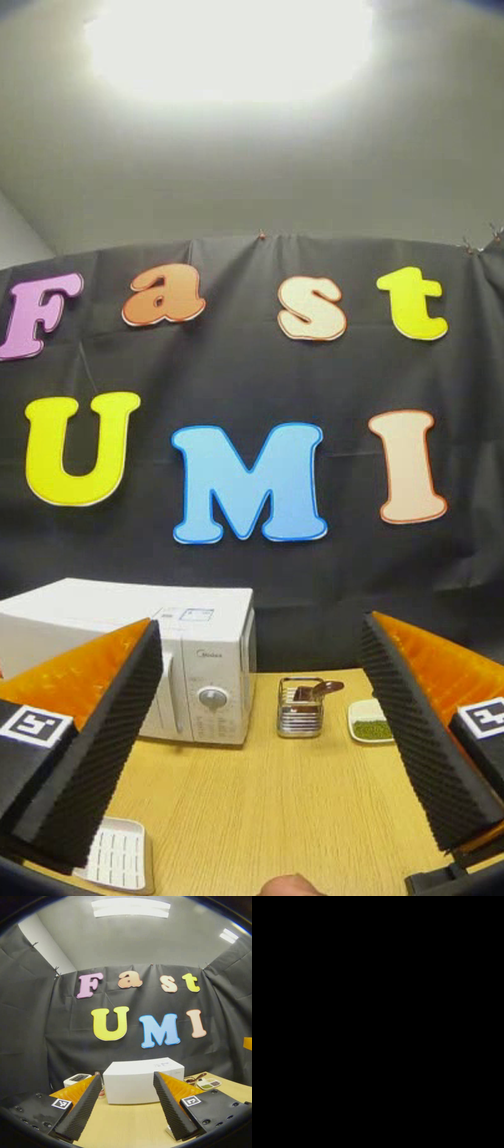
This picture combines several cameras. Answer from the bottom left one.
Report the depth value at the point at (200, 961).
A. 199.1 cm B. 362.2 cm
A
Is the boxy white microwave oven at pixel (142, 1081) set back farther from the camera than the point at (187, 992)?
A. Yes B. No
B
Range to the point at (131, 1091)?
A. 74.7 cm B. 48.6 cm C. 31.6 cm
B
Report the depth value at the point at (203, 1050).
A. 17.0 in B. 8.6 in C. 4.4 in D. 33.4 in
D
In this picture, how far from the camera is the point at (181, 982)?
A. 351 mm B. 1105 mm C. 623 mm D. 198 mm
B
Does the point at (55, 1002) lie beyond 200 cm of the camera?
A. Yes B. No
B
